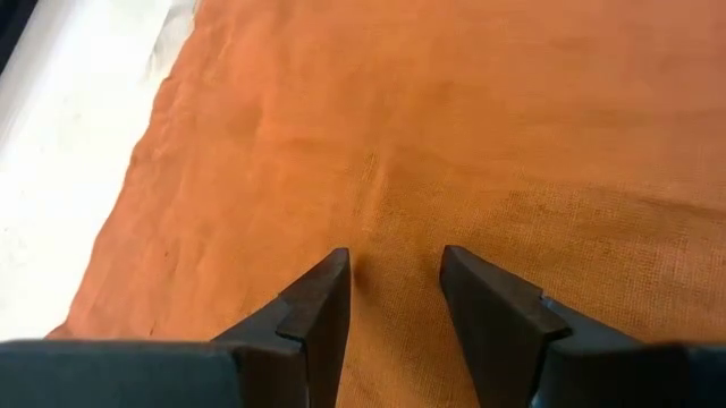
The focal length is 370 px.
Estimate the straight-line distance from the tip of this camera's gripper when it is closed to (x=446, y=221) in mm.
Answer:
20

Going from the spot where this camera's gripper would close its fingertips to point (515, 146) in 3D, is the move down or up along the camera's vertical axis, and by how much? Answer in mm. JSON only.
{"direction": "up", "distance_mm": 37}

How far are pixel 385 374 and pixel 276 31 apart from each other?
0.145 meters

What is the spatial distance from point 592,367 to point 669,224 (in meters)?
0.059

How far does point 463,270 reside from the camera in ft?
0.305

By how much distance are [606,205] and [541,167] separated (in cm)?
1.9

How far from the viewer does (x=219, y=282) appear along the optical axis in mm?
143

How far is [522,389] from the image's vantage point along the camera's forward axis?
68mm

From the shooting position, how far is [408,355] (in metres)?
0.105

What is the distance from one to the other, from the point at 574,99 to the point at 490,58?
0.028 metres

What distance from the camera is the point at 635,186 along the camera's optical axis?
0.297ft

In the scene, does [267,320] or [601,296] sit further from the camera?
[601,296]

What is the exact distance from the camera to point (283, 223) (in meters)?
0.133

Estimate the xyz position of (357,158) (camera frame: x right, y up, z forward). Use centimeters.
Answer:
(-0.3, 1.7, 12.8)

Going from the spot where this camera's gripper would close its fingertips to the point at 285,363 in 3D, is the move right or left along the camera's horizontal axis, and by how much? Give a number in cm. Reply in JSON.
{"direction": "left", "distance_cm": 2.1}

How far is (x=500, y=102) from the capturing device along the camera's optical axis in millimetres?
110

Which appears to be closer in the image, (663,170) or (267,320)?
(267,320)

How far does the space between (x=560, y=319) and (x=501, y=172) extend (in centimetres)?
5.1

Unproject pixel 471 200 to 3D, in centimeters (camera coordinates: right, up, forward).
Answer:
(3.1, 0.2, 10.7)

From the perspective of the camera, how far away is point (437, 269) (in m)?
0.108

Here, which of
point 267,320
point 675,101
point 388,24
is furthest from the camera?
point 388,24

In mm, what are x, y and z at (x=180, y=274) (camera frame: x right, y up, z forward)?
(-78, -28, 154)

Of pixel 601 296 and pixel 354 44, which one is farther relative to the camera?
pixel 354 44

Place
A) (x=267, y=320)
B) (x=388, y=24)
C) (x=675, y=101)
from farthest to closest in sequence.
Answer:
(x=388, y=24)
(x=675, y=101)
(x=267, y=320)

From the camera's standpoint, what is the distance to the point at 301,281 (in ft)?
0.274

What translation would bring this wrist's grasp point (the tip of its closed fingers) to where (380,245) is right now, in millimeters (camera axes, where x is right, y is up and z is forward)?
(-6, 7, 5)
